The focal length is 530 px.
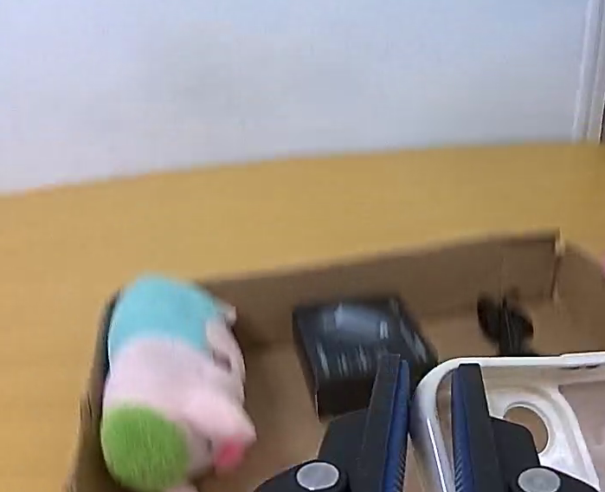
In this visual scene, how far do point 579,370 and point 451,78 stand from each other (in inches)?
34.70

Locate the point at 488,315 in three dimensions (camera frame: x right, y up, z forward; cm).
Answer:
(17.8, -6.9, 49.0)

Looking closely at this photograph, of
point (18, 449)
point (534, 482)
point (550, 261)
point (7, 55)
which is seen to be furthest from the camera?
point (7, 55)

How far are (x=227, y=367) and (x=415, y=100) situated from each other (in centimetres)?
70.6

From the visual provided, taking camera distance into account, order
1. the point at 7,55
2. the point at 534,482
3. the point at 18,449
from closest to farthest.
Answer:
the point at 534,482 < the point at 18,449 < the point at 7,55

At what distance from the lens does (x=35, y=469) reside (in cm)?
37.9

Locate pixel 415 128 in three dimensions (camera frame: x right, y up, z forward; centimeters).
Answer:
(20.7, 21.9, 96.1)

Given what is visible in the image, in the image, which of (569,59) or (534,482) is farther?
(569,59)

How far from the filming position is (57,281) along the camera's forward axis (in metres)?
0.625

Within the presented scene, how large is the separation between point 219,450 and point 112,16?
726 mm

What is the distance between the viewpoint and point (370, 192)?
80.7cm

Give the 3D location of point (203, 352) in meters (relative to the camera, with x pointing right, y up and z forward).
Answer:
(-0.072, -0.074, 0.370)

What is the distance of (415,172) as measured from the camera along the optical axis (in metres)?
0.863

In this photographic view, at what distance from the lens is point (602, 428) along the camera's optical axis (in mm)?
129

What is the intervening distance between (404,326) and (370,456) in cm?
36.2

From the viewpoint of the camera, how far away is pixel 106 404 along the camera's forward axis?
1.048 feet

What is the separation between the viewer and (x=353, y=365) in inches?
15.79

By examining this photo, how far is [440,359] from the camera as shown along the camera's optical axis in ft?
1.514

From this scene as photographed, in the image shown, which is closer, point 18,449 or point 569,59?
point 18,449

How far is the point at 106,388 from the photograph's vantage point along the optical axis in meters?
0.335

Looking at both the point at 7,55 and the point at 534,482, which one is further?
the point at 7,55

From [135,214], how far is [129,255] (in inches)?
4.80

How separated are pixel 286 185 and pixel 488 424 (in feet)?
2.496
